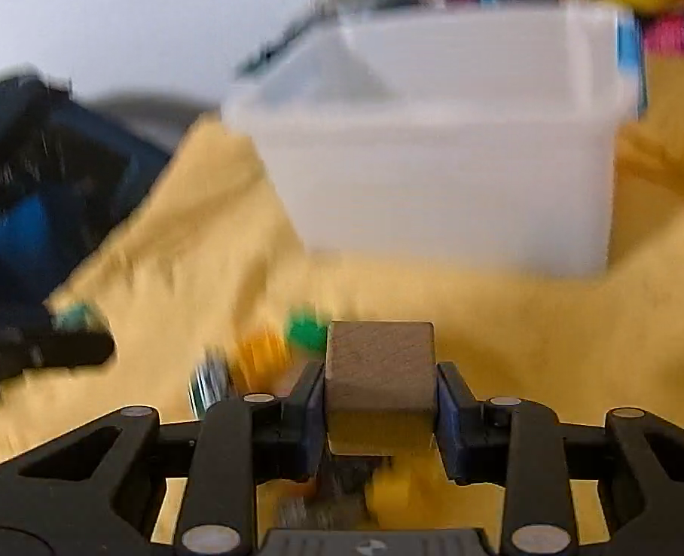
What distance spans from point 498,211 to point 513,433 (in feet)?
0.88

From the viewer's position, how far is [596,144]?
27.3 cm

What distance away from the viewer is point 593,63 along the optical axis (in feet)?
1.25

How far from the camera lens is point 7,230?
694 millimetres

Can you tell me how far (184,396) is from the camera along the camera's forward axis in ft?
1.18

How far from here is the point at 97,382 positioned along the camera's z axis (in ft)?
1.29

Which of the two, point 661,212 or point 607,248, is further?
point 661,212

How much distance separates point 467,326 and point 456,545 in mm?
296

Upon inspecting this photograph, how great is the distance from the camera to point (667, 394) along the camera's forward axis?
260 millimetres

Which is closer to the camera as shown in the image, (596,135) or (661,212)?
(596,135)

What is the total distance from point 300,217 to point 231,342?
0.359 feet

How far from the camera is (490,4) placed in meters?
0.56

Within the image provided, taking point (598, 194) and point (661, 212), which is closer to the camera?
point (598, 194)

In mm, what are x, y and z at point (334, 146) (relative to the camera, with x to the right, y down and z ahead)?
(-5, -83, 350)

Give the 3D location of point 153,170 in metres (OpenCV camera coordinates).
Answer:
(-0.319, -0.176, 0.899)

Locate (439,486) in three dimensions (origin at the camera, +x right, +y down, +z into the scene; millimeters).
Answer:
(48, 107, 270)

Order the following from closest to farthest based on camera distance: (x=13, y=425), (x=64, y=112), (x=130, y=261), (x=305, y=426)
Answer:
(x=305, y=426), (x=13, y=425), (x=130, y=261), (x=64, y=112)

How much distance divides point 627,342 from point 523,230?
0.314 feet

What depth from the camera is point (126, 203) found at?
965 millimetres

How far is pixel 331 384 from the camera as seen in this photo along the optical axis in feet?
0.41

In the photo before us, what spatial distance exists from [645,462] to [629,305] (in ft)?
0.93

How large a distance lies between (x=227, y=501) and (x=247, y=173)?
52.4 cm

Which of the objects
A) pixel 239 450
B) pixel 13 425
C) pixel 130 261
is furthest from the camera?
pixel 130 261
